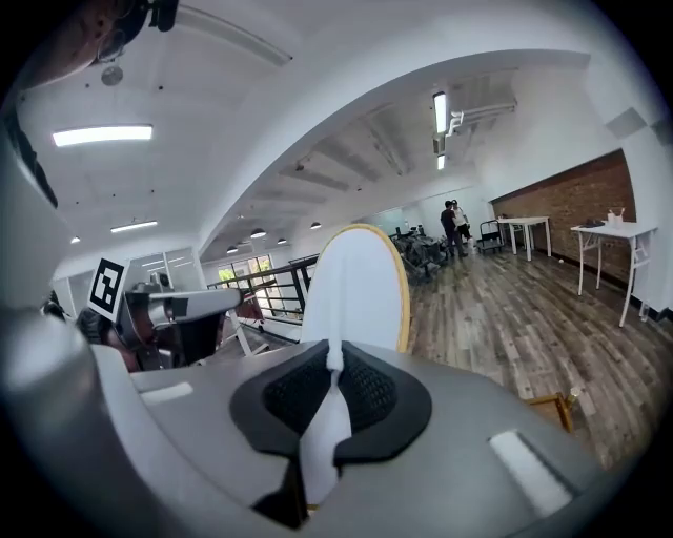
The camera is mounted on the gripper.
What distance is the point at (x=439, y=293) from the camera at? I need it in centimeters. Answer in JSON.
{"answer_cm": 218.9}
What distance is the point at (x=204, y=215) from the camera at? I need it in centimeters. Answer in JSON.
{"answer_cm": 326.4}
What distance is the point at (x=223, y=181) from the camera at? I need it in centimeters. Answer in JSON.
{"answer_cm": 230.8}
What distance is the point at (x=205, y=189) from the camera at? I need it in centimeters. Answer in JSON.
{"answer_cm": 290.3}
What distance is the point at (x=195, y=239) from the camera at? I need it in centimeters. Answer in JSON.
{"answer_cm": 403.5}
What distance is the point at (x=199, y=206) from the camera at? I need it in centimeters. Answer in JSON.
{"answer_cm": 339.5}
